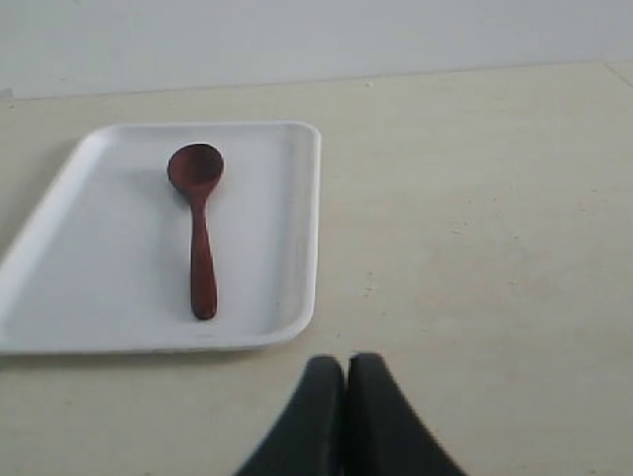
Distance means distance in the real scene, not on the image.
<question>What's the distance between pixel (36, 345) and pixel (429, 295)?</question>
<answer>22.2 centimetres.</answer>
<question>What's the distance between pixel (91, 318) and pixel (386, 61)?</question>
<answer>40.0 centimetres.</answer>
<question>What's the distance between pixel (360, 36) and pixel (105, 318)?</question>
<answer>38.3 centimetres.</answer>
<question>Pixel (105, 318) vs pixel (386, 61): is the first one nearer the camera? Write 1 for yes and 0 for no.</question>
<answer>1</answer>
<question>Estimate the distance between the camera and pixel (299, 28).</question>
<answer>64.3 centimetres.</answer>
